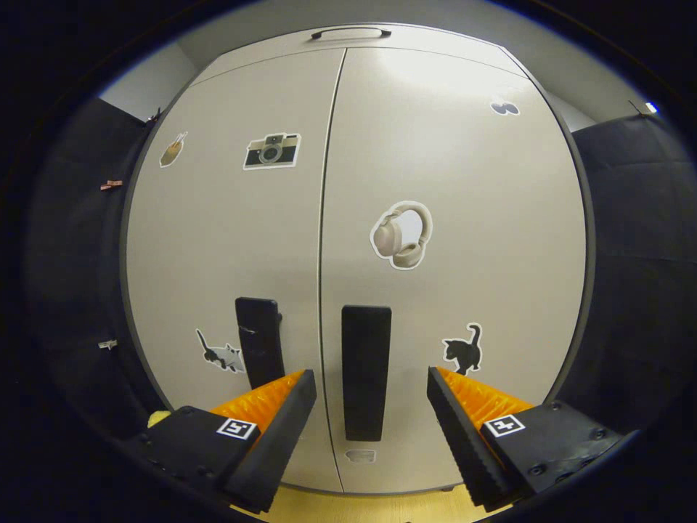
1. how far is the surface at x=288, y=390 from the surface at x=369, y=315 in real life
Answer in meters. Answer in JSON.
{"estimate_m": 0.070}
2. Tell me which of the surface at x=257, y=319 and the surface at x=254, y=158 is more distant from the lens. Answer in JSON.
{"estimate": "surface at x=254, y=158"}
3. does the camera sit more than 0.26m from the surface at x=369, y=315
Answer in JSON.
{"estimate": false}
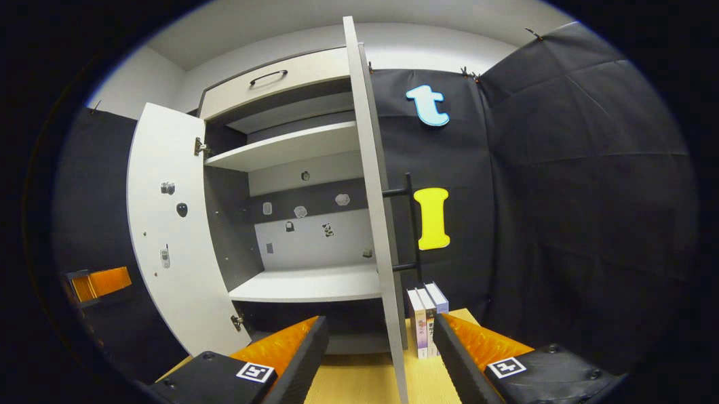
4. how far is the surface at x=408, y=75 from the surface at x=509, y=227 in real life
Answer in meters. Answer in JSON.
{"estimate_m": 0.884}
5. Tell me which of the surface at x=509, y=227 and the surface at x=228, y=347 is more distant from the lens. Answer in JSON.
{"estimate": "surface at x=509, y=227"}
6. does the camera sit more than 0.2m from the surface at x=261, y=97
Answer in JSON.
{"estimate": true}
